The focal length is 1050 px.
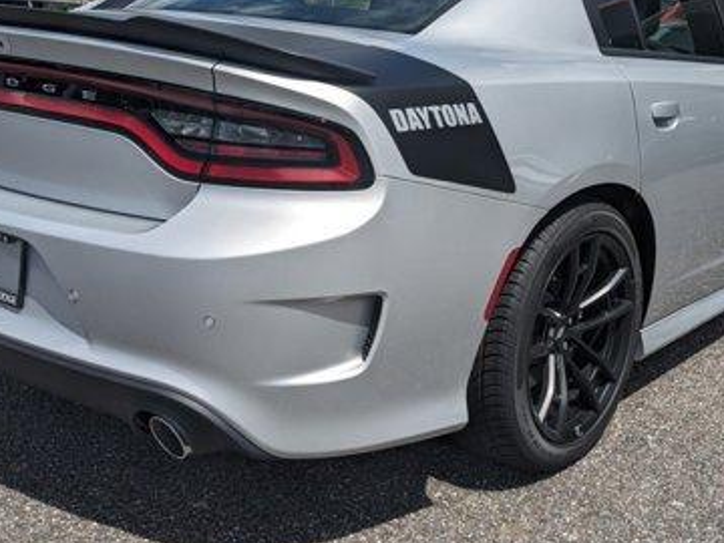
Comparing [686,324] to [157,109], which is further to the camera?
[686,324]

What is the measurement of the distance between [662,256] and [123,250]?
169cm

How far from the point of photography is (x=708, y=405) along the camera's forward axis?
11.4ft

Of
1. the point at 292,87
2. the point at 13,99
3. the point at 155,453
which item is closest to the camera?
the point at 292,87

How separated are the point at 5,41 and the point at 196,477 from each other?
4.06ft

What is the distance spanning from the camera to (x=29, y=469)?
3001 mm

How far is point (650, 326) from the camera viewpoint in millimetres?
3258

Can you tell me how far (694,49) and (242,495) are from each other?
1.99m

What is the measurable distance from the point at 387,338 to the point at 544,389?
0.73m

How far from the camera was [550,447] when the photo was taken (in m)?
2.85

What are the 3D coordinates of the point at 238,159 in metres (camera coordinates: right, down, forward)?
(-0.26, -0.23, 2.24)

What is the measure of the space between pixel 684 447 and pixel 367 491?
1008 millimetres

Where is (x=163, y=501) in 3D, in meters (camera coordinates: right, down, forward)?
(-0.51, 0.60, 2.83)

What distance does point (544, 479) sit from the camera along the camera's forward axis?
295cm

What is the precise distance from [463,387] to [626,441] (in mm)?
901

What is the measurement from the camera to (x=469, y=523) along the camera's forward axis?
8.99 feet

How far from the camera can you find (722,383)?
3.65 metres

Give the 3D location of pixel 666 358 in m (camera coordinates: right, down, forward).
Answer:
(1.14, 0.33, 3.86)

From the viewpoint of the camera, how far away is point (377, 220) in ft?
7.23

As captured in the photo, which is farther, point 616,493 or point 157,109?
point 616,493

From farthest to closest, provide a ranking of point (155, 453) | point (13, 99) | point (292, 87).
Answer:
point (155, 453) > point (13, 99) > point (292, 87)

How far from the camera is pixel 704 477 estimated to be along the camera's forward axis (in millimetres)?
2986

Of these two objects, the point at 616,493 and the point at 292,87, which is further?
the point at 616,493
